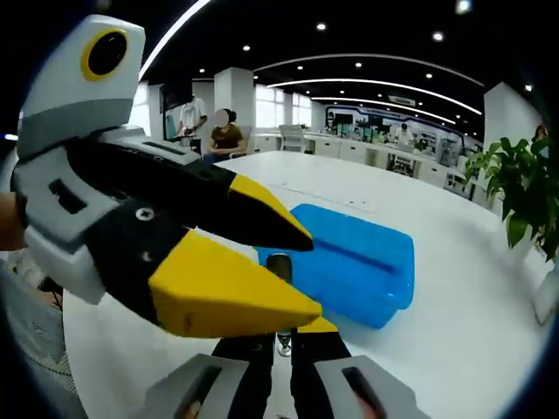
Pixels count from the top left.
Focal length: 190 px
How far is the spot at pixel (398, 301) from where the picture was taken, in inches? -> 4.8 inches
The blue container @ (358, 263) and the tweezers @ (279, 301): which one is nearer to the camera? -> the tweezers
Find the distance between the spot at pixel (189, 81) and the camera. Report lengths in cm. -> 120.7 centimeters
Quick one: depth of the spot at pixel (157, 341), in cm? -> 12.4 centimeters
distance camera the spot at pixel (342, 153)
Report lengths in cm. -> 228.8 centimeters
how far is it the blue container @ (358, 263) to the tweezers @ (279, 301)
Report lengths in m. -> 0.219 meters
